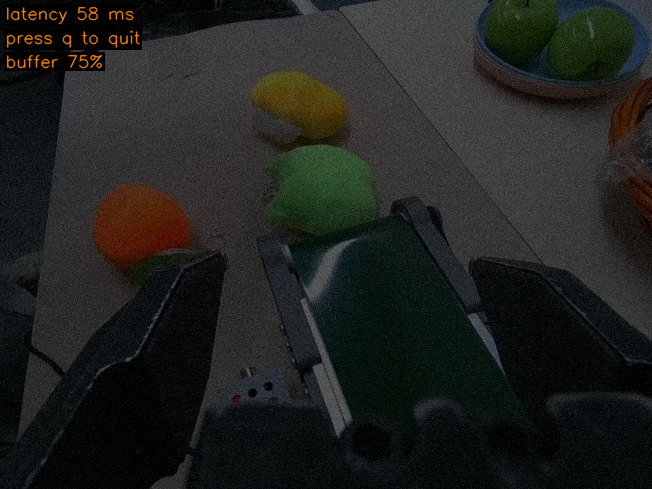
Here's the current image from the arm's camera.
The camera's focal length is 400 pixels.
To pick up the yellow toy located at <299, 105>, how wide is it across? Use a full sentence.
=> For the yellow toy located at <299, 105>, the width is 0.062 meters.
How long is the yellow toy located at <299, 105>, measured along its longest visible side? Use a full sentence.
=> A ruler laid along the yellow toy located at <299, 105> would read about 0.089 meters.
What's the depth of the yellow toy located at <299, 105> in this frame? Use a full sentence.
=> Seen from the camera, the yellow toy located at <299, 105> lies at a depth of 0.382 meters.
